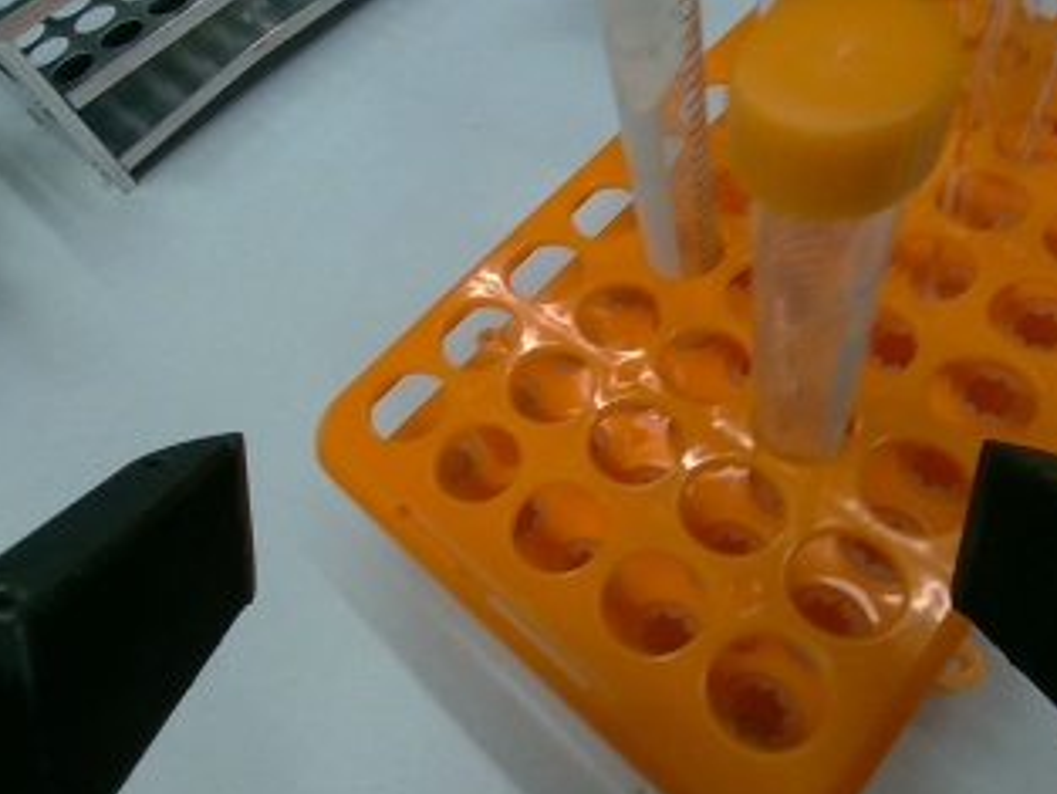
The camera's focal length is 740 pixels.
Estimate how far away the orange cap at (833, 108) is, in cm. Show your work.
Real size ≈ 2.0 cm
Opposite edges: (731, 108), (950, 108)
Size in pixels = 950 − 731 = 219 px
Depth = focal length × real size ÷ size in pixels = 740 × 2.0 ÷ 219 = 6.8 cm
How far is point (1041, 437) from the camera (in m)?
0.127
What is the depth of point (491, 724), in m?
0.169
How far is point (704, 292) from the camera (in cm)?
15.9
